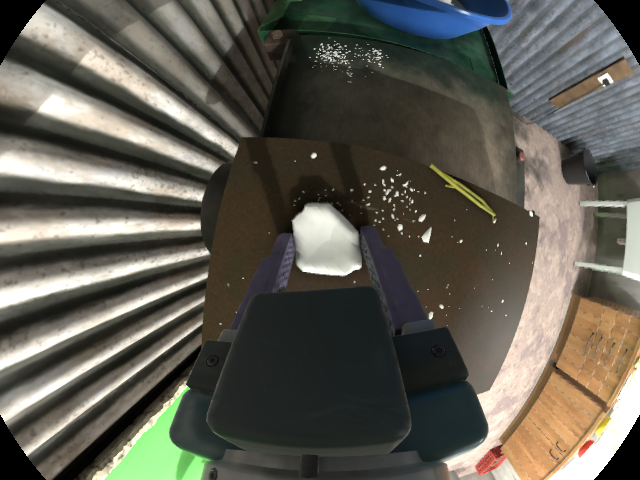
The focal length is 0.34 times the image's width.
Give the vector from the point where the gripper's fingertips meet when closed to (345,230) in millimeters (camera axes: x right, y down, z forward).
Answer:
(13, -6, -11)

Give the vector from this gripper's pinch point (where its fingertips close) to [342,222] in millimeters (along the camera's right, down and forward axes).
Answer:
(11, -12, -9)

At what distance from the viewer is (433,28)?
21.0cm

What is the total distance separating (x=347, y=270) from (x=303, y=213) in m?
0.053

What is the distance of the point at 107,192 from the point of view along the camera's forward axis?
8.88 inches

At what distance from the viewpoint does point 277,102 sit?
24.1 cm

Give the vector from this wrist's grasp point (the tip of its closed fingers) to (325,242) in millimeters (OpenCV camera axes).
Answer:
(-1, 2, -6)

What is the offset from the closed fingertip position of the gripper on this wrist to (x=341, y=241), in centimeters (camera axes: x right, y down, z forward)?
(1.0, 0.2, -0.9)

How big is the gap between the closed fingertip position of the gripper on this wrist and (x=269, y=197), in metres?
0.059

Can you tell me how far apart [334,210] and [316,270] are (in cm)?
4.7

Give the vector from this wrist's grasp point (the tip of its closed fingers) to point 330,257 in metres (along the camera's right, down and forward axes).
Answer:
(0.002, 0.013, -0.008)

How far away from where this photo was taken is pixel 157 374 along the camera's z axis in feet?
1.122

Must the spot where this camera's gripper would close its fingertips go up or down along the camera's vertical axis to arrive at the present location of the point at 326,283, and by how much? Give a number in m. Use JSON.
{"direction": "down", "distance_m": 0.036}

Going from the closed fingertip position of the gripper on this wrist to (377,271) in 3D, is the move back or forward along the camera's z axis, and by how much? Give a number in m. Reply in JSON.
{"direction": "back", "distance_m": 0.060}

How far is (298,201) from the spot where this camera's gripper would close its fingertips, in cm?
3.8

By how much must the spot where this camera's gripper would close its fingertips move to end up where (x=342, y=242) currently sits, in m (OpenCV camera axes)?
(0.011, 0.002, -0.009)

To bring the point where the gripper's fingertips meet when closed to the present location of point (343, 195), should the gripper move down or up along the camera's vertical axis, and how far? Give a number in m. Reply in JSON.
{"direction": "up", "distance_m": 0.035}

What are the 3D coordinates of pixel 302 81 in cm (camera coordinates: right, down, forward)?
(-2.3, -21.0, 23.8)

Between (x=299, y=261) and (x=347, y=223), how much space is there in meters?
0.045

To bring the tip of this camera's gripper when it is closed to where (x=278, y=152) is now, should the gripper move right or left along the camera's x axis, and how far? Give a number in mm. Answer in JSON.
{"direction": "left", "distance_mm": 40}
